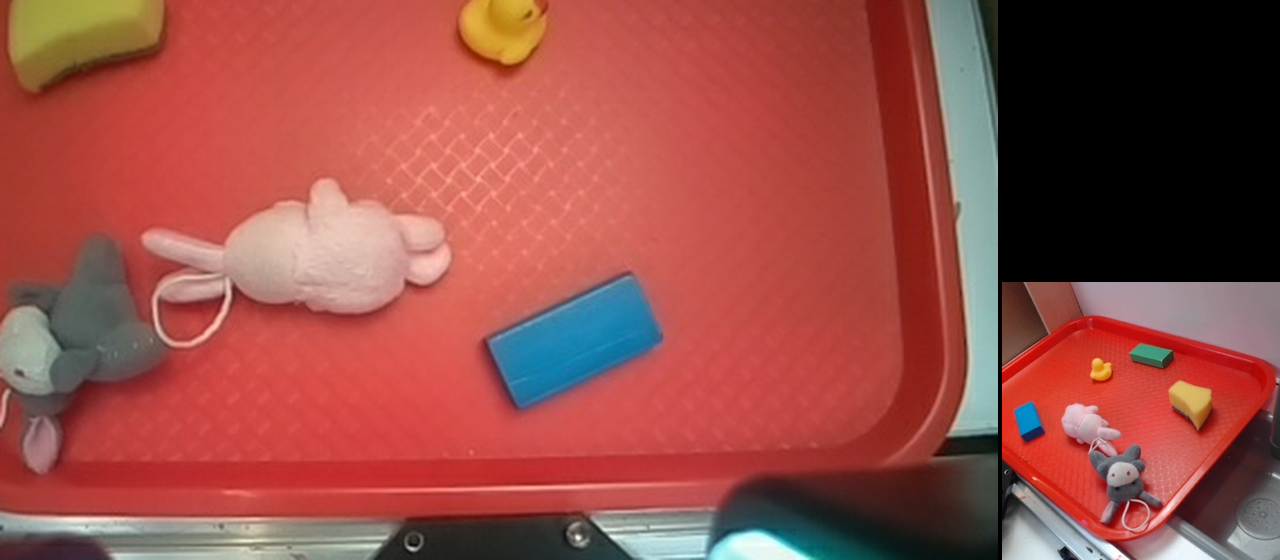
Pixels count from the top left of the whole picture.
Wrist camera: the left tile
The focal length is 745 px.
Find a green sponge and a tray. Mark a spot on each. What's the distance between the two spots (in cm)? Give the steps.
Green sponge: pixel (89, 21), depth ≈ 27.3 cm
Tray: pixel (900, 75), depth ≈ 29.4 cm
Offset across the image ≈ 32.1 cm
Depth offset = 29.4 - 27.3 = 2.1 cm
Straight-line distance = sqrt(offset across the image^2 + depth offset^2) = sqrt(32.1^2 + 2.1^2) = 32.2 cm
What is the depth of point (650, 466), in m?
0.278
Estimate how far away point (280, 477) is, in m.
0.276
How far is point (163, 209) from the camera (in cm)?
29.3
